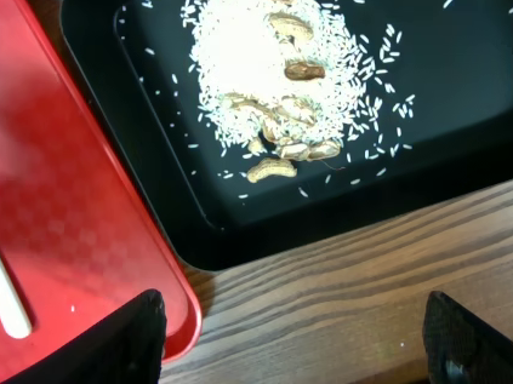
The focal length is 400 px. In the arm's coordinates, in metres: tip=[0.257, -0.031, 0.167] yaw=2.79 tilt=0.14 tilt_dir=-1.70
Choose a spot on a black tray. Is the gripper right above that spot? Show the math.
Black tray: pixel (508, 75)
Spot straight below the gripper: (303, 144)
Offset right in the picture ≈ 0.126 m
Offset up in the picture ≈ 0.046 m
Picture right, in the arm's axes = (cos(yaw), sin(yaw)) = (cos(2.79), sin(2.79)) = (-0.939, 0.344)
Picture up, in the arm's axes = (-sin(yaw), cos(yaw)) = (-0.344, -0.939)
Move = offset right × picture right + offset up × picture up = 0.126 × (-0.939, 0.344) + 0.046 × (-0.344, -0.939) = (-0.134, 0.000) m
New position = tip + move = (0.257, -0.031) + (-0.134, 0.000) = (0.123, -0.031) m
Distance to move = √((-0.134)² + 0.000²) = 0.134 m
Lined up (within 0.02 m)? 0.134 ≥ 0.02, so no
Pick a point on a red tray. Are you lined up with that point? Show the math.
Red tray: pixel (85, 252)
Spot straight below the gripper: (303, 144)
Offset right in the picture ≈ -0.164 m
Offset up in the picture ≈ -0.089 m
Picture right, in the arm's axes = (cos(yaw), sin(yaw)) = (cos(2.79), sin(2.79)) = (-0.939, 0.344)
Picture up, in the arm's axes = (-sin(yaw), cos(yaw)) = (-0.344, -0.939)
Move = offset right × picture right + offset up × picture up = -0.164 × (-0.939, 0.344) + (-0.089) × (-0.344, -0.939) = (0.185, 0.027) m
New position = tip + move = (0.257, -0.031) + (0.185, 0.027) = (0.442, -0.004) m
Distance to move = √(0.185² + 0.027²) = 0.187 m
Lined up (within 0.02 m)? 0.187 ≥ 0.02, so no
